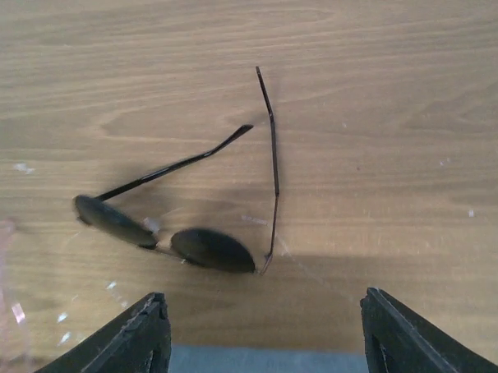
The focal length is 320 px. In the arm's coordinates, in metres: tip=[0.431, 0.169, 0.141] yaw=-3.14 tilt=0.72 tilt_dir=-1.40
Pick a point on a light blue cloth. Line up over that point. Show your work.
Light blue cloth: pixel (210, 370)
Going straight down, the gripper lands at: (293, 293)
Offset right in the picture ~ -0.058 m
Offset up in the picture ~ -0.051 m
Picture right, in the arm's axes = (cos(yaw), sin(yaw)) = (cos(-3.14), sin(-3.14)) = (-1.000, -0.002)
Picture up, in the arm's axes = (-sin(yaw), cos(yaw)) = (0.002, -1.000)
Move = offset right * picture right + offset up * picture up = -0.058 * (-1.000, -0.002) + (-0.051) * (0.002, -1.000) = (0.058, 0.051) m
Goal = tip + move = (0.431, 0.169) + (0.058, 0.051) = (0.489, 0.220) m
Length of the move = sqrt(0.058**2 + 0.051**2) = 0.077 m
Lined up already (within 0.02 m)? 0.077 >= 0.02, so no
